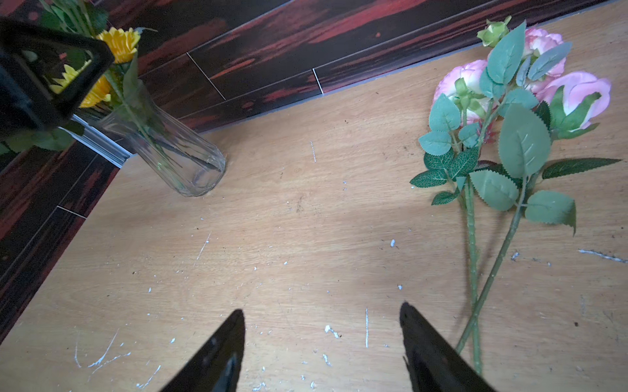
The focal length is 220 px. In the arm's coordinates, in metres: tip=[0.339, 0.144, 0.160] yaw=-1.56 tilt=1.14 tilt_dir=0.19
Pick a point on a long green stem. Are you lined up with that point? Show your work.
Long green stem: at (472, 321)
Going straight down, the gripper lands at: (376, 347)
Gap right in the image ≈ 0.085 m
Gap up in the image ≈ 0.015 m
Image right, in the arm's axes = (cos(yaw), sin(yaw)) = (cos(-1.56), sin(-1.56)) = (0.011, -1.000)
Image up, in the arm's axes = (-sin(yaw), cos(yaw)) = (1.000, 0.011)
Move = gap right * image right + gap up * image up = 0.085 * (0.011, -1.000) + 0.015 * (1.000, 0.011) = (0.016, -0.085) m
New position = tip + move = (0.339, 0.144) + (0.016, -0.085) = (0.355, 0.059) m
Distance to move = sqrt(0.016^2 + (-0.085)^2) = 0.086 m
Lined up (within 0.02 m)? 0.086 >= 0.02, so no
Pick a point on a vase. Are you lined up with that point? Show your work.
Vase: at (184, 158)
Going straight down, the gripper lands at: (376, 347)
Gap right in the image ≈ -0.281 m
Gap up in the image ≈ 0.257 m
Image right, in the arm's axes = (cos(yaw), sin(yaw)) = (cos(-1.56), sin(-1.56)) = (0.011, -1.000)
Image up, in the arm's axes = (-sin(yaw), cos(yaw)) = (1.000, 0.011)
Move = gap right * image right + gap up * image up = -0.281 * (0.011, -1.000) + 0.257 * (1.000, 0.011) = (0.254, 0.284) m
New position = tip + move = (0.339, 0.144) + (0.254, 0.284) = (0.593, 0.428) m
Distance to move = sqrt(0.254^2 + 0.284^2) = 0.381 m
Lined up (within 0.02 m)? 0.381 >= 0.02, so no
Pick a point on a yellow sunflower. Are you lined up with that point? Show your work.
Yellow sunflower: at (121, 40)
Going straight down, the gripper lands at: (376, 347)
Gap right in the image ≈ -0.234 m
Gap up in the image ≈ 0.288 m
Image right, in the arm's axes = (cos(yaw), sin(yaw)) = (cos(-1.56), sin(-1.56)) = (0.011, -1.000)
Image up, in the arm's axes = (-sin(yaw), cos(yaw)) = (1.000, 0.011)
Move = gap right * image right + gap up * image up = -0.234 * (0.011, -1.000) + 0.288 * (1.000, 0.011) = (0.285, 0.237) m
New position = tip + move = (0.339, 0.144) + (0.285, 0.237) = (0.624, 0.381) m
Distance to move = sqrt(0.285^2 + 0.237^2) = 0.371 m
Lined up (within 0.02 m)? 0.371 >= 0.02, so no
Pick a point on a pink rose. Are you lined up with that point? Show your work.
Pink rose: at (576, 79)
Going straight down, the gripper lands at: (376, 347)
Gap right in the image ≈ 0.229 m
Gap up in the image ≈ 0.194 m
Image right, in the arm's axes = (cos(yaw), sin(yaw)) = (cos(-1.56), sin(-1.56)) = (0.011, -1.000)
Image up, in the arm's axes = (-sin(yaw), cos(yaw)) = (1.000, 0.011)
Move = gap right * image right + gap up * image up = 0.229 * (0.011, -1.000) + 0.194 * (1.000, 0.011) = (0.197, -0.227) m
New position = tip + move = (0.339, 0.144) + (0.197, -0.227) = (0.536, -0.083) m
Distance to move = sqrt(0.197^2 + (-0.227)^2) = 0.301 m
Lined up (within 0.02 m)? 0.301 >= 0.02, so no
